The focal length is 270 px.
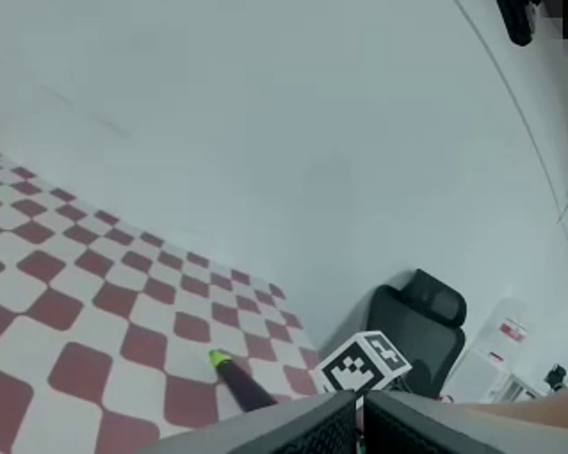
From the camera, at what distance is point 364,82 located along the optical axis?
2.334 feet

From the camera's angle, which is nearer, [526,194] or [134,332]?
[134,332]

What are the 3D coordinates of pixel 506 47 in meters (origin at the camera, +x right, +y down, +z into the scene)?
(0.817, -0.758, 0.732)

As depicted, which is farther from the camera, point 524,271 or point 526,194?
point 524,271

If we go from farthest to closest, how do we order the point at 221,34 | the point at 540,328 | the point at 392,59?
1. the point at 540,328
2. the point at 392,59
3. the point at 221,34

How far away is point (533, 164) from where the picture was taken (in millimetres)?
923

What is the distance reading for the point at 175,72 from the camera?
0.604 meters

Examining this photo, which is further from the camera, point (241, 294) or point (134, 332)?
point (241, 294)

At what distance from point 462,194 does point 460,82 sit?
0.422m

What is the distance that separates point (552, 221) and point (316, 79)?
1551 mm

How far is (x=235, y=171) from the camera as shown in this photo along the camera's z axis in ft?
2.364

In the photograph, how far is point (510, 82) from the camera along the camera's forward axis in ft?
2.558

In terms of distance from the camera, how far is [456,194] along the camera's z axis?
2.899 feet

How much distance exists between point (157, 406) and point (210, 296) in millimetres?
321

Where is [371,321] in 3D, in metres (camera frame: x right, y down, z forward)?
(0.303, 0.341, 0.887)

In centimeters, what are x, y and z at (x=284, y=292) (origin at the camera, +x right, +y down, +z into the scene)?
(-0.4, 21.1, 85.7)

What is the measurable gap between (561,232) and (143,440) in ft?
6.848

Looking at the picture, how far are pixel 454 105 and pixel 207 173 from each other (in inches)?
32.55

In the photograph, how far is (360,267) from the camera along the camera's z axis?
2.917ft

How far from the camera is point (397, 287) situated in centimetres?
94.3

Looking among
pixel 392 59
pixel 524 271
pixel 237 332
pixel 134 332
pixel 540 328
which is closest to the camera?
pixel 134 332

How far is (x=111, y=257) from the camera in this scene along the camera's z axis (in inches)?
19.43

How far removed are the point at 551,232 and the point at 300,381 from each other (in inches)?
66.67
